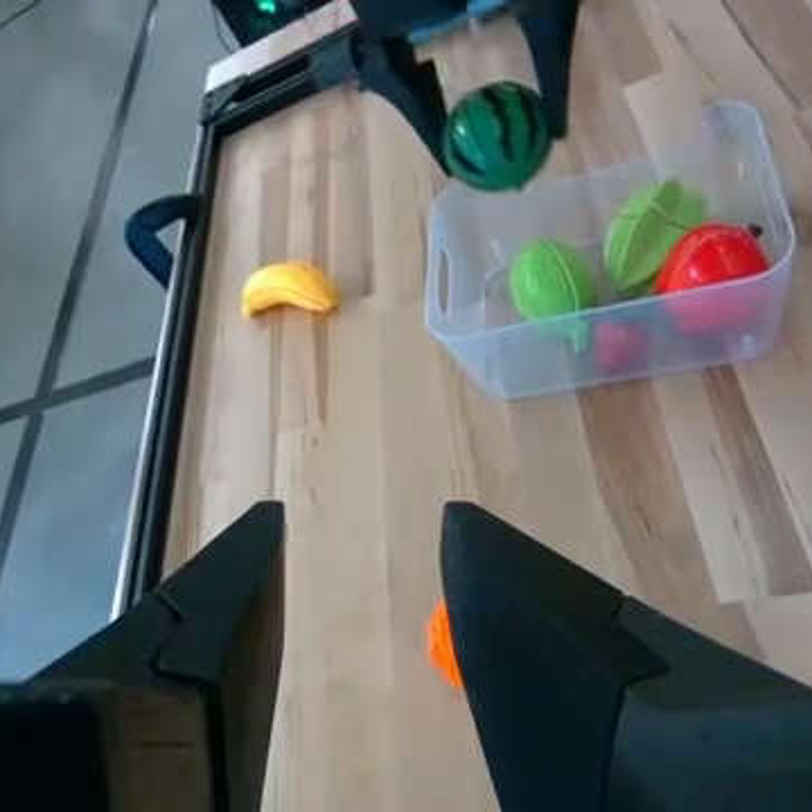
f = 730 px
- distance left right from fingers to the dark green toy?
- Right: 9.2 cm
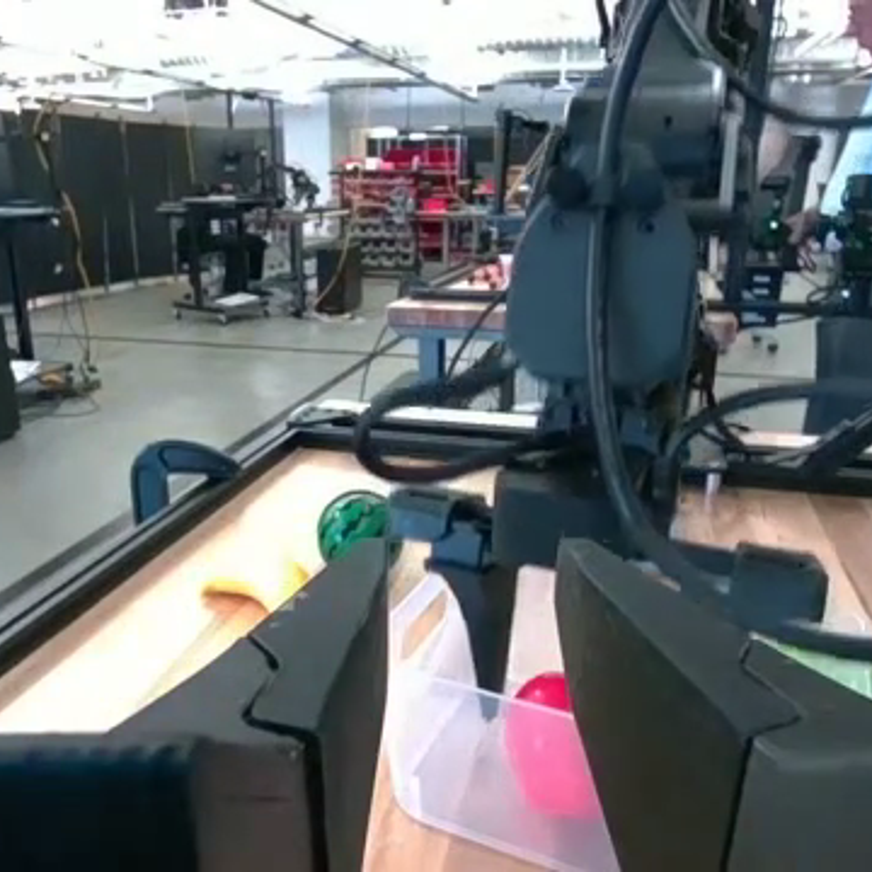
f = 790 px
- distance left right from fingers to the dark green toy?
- Left: 5.4 cm
